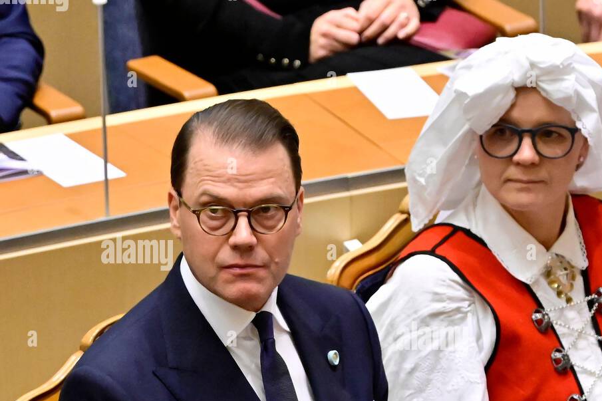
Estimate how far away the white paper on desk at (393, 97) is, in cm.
655.5
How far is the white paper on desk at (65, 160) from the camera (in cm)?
584.0
